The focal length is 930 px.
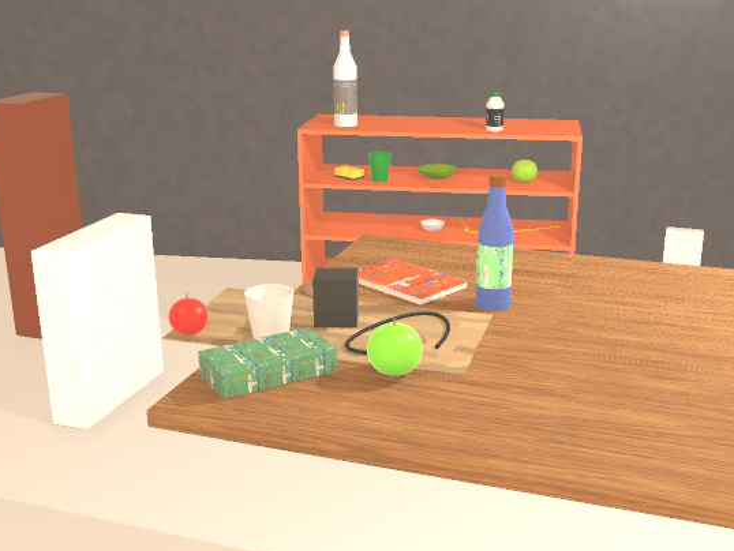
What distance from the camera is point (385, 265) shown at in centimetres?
179.7

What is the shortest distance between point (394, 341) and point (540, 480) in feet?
1.017

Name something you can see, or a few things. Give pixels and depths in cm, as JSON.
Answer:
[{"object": "bottle", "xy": [494, 250], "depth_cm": 156.5}, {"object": "book", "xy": [409, 281], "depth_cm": 170.7}, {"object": "box", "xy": [268, 362], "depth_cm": 131.1}]

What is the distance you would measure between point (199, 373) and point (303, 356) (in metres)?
0.157

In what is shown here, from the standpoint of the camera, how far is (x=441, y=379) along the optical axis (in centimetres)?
134.5

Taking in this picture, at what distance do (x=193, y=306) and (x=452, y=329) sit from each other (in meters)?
0.418

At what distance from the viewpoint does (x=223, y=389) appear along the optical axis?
50.43 inches

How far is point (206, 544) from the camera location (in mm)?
2396

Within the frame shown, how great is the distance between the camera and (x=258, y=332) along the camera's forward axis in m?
1.447

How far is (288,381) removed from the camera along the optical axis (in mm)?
1331

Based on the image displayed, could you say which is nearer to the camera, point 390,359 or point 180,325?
point 390,359

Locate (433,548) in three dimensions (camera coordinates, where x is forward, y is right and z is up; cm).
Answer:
(237.1, 16.8, -69.5)

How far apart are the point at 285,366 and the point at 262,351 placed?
0.048 metres

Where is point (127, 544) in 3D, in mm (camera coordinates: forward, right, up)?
(2399, -614, -691)

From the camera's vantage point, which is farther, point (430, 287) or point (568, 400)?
point (430, 287)

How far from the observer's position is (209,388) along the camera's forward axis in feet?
4.351

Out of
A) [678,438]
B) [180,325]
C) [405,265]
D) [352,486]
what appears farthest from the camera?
[352,486]

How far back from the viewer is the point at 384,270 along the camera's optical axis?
1.766 meters
